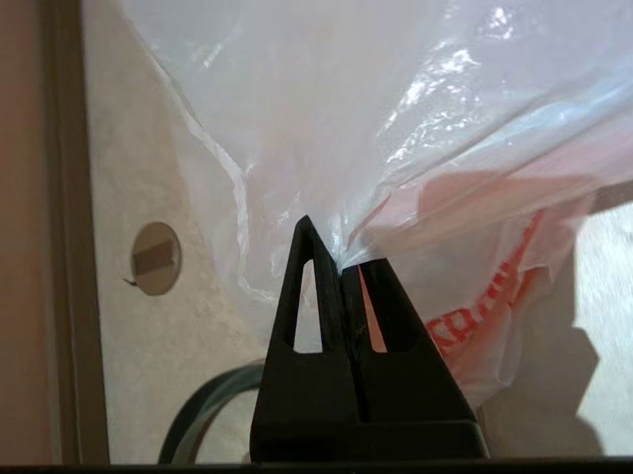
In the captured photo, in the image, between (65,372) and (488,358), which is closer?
(488,358)

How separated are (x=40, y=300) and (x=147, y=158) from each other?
0.15 m

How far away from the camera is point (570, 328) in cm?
21.0

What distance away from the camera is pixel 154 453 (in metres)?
0.35

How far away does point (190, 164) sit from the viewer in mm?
334

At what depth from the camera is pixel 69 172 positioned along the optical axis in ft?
1.30

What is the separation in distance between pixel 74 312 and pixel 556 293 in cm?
37.1

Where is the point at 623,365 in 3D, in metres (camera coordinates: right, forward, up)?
(0.140, 0.203, -0.059)

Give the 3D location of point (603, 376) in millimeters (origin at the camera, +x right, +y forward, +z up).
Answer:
(133, 205, -65)

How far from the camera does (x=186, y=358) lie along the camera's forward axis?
0.34m

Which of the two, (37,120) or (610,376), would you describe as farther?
(37,120)

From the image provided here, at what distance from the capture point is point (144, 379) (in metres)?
0.36

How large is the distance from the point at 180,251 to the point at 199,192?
0.05 metres

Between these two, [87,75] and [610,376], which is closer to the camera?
[610,376]

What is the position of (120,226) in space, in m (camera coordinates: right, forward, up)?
(-0.180, 0.381, 0.009)

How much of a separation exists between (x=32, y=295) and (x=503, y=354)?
1.162ft

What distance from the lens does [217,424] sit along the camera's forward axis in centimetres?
31.4

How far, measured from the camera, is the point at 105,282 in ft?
1.28

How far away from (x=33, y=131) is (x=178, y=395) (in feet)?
0.89

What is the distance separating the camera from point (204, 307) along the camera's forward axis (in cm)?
32.9

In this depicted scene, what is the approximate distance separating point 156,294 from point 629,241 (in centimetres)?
32.0
